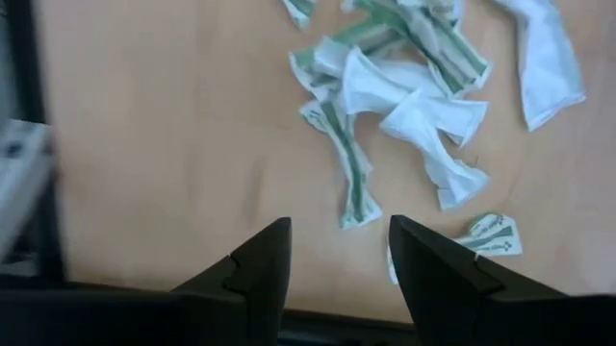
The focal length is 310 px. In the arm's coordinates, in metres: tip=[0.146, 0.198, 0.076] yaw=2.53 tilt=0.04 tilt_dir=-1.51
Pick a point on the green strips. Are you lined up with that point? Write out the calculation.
Green strips: pixel (354, 179)
Spot straight below the gripper: (331, 163)
Offset right in the picture ≈ 0.014 m
Offset up in the picture ≈ -0.010 m
Picture right, in the arm's axes = (cos(yaw), sin(yaw)) = (cos(2.53), sin(2.53)) = (-0.819, 0.574)
Picture up, in the arm's axes = (-sin(yaw), cos(yaw)) = (-0.574, -0.819)
Move = offset right · picture right + offset up · picture up = 0.014 · (-0.819, 0.574) + (-0.010) · (-0.574, -0.819) = (-0.006, 0.016) m
Goal = tip + move = (0.146, 0.198) + (-0.006, 0.016) = (0.140, 0.214) m
Length of the move = √((-0.006)² + 0.016²) = 0.017 m
Lined up (within 0.02 m)? 0.017 < 0.02, so yes
